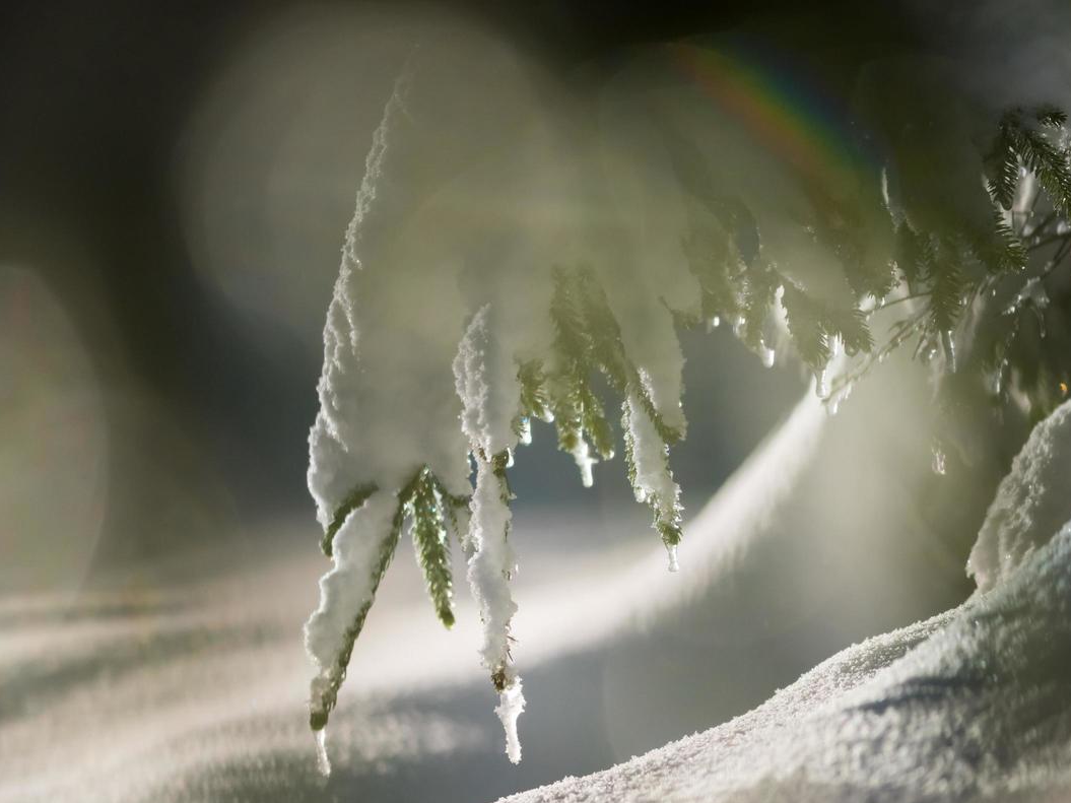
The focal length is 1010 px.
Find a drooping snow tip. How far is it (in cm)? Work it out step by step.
Pixel: (349, 594)
Opposite edges: (311, 725), (380, 492)
Size in pixels = sqrt((380 - 311)^2 + (725 - 492)^2) = 243 px
True size: about 8.0 cm
Depth = focal length * true size / size in pixels = 1010 * 8.0 / 243 = 33.3 cm
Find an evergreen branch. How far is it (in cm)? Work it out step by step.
Pixel: (354, 631)
Opposite edges: (312, 727), (410, 485)
Size in pixels = sqrt((410 - 312)^2 + (727 - 485)^2) = 261 px
True size: about 8.5 cm
Depth = focal length * true size / size in pixels = 1010 * 8.5 / 261 = 32.9 cm
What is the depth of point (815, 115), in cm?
39.5
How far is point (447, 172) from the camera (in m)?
0.358
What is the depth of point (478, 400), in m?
0.335
